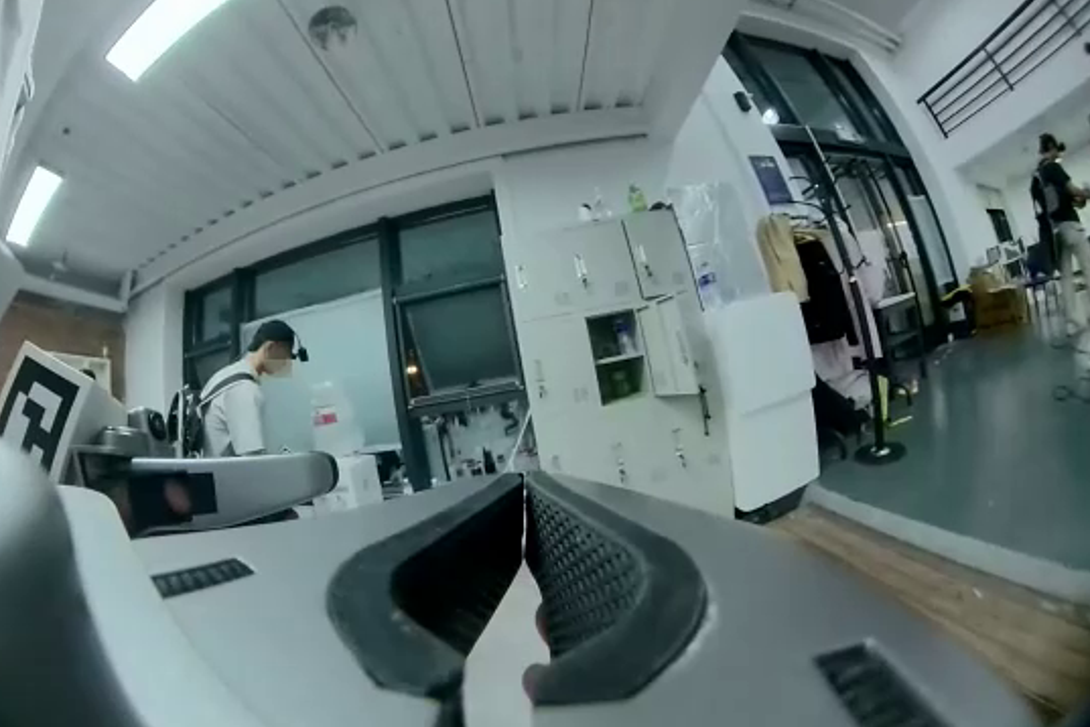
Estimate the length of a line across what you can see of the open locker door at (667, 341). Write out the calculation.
Physical size ≈ 40.5 cm
Edges: (659, 300), (677, 394)
Size in the image = sqrt((677 - 659)^2 + (394 - 300)^2) = 96 px
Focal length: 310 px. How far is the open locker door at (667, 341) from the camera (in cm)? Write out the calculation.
Distance from the camera = focal length * physical size / size in the image = 310 * 40.5 / 96 = 130.8 cm
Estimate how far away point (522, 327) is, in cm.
140.6
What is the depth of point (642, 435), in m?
1.29
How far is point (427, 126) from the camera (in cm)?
187.2
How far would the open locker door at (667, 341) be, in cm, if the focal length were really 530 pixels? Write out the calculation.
Distance from the camera = focal length * physical size / size in the image = 530 * 40.5 / 96 = 223.6 cm
